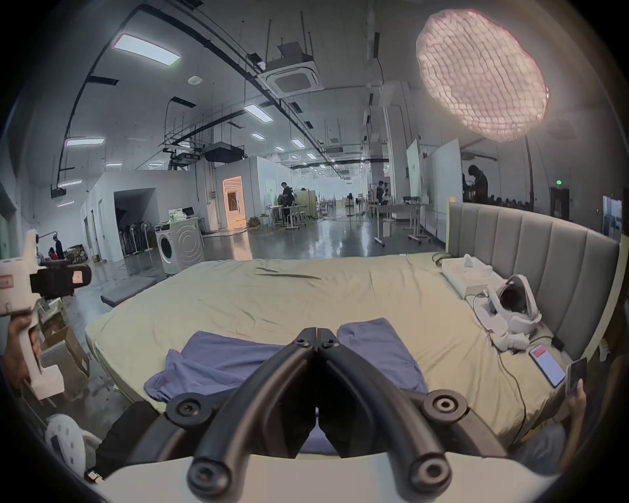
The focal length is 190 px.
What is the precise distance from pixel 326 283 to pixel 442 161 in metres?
3.272

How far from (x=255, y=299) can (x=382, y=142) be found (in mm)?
7605

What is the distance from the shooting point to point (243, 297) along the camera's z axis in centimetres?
78.5

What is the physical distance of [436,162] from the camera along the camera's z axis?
282.3 cm

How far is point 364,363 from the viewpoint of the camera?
7.0 centimetres

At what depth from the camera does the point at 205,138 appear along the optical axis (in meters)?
5.768

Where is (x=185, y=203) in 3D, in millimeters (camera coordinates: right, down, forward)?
(-5397, -2023, 6445)

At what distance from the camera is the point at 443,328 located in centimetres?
45.2

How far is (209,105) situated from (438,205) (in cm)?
717.2

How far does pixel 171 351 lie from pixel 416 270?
111.8 cm

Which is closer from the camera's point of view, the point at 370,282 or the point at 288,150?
the point at 370,282

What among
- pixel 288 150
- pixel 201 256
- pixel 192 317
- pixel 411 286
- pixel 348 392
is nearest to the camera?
pixel 348 392

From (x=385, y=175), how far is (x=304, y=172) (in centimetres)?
323.9

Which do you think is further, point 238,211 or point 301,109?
point 238,211

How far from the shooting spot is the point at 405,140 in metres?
4.977

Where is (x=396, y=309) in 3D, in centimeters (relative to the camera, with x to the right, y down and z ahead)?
(29.0, 20.6, 60.0)

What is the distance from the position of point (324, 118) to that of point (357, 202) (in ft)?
12.048

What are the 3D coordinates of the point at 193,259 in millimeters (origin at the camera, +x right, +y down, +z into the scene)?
(-1934, 119, 2590)

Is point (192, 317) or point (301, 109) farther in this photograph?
point (301, 109)

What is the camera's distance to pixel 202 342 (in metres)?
0.476

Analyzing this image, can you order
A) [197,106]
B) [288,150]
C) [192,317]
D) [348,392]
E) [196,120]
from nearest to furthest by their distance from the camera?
[348,392] → [192,317] → [197,106] → [196,120] → [288,150]

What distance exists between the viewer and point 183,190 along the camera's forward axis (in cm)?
631.0

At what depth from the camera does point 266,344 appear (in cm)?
48.6
